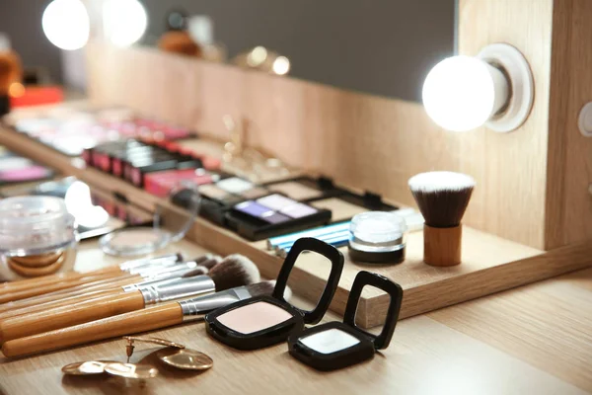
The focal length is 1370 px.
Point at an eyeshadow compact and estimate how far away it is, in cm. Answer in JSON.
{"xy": [275, 307], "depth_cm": 85.1}
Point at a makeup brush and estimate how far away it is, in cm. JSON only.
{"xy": [442, 213], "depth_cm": 88.2}
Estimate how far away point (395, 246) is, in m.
0.901
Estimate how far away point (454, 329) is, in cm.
85.2
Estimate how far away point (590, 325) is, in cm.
85.2
